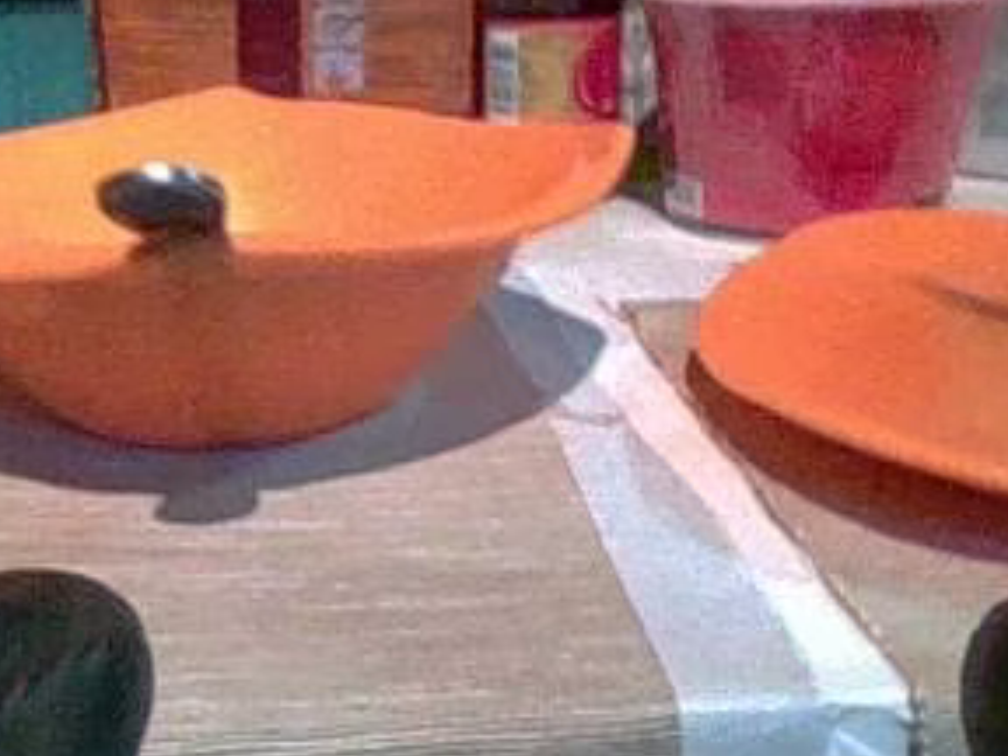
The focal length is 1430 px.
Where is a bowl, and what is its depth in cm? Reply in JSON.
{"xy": [813, 99], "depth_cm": 46.5}
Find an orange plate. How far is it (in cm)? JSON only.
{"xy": [999, 306], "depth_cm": 38.6}
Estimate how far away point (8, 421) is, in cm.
33.2
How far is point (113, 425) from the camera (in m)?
0.312
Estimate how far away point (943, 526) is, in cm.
27.3
